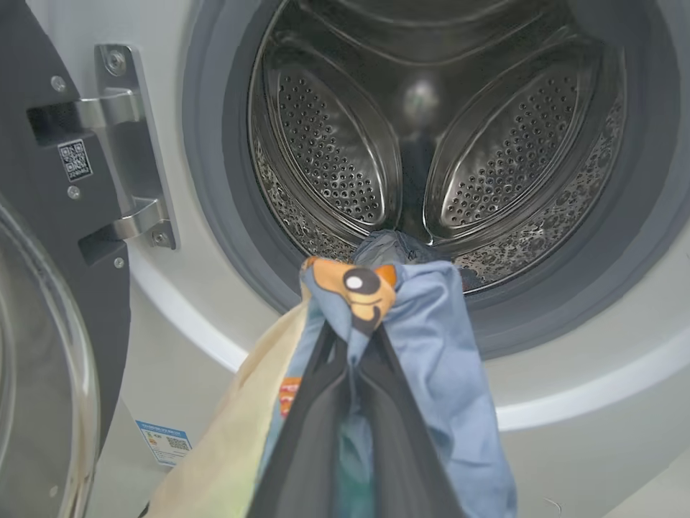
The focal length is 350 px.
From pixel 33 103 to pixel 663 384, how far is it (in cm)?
45.5

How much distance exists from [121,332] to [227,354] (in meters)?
0.104

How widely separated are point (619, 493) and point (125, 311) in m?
0.532

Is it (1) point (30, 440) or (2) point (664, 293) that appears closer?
(1) point (30, 440)

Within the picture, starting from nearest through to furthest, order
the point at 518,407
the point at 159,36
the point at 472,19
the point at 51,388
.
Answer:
the point at 51,388, the point at 159,36, the point at 518,407, the point at 472,19

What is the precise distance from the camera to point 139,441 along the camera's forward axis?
494 mm

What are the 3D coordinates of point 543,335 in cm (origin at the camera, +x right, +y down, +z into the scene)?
(16.4, 6.3, 28.2)

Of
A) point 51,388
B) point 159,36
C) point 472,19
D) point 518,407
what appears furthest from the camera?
point 472,19

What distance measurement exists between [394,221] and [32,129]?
482mm

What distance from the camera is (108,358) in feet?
0.771

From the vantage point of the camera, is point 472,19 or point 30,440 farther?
point 472,19

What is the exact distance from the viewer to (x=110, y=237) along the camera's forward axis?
231 mm

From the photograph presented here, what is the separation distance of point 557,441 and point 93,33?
47.5 centimetres

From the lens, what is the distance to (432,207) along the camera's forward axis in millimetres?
570

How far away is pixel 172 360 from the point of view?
13.04 inches

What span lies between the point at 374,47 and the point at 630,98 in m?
0.316

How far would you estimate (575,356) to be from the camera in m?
0.288

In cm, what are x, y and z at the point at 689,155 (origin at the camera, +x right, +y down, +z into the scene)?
(20.3, -6.1, 19.9)

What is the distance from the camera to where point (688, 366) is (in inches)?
10.30

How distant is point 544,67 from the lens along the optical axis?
1.476ft

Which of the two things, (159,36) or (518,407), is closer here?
(159,36)

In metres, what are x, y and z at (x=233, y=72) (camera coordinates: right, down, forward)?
(-0.063, -0.106, 0.204)

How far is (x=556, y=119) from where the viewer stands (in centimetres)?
48.3
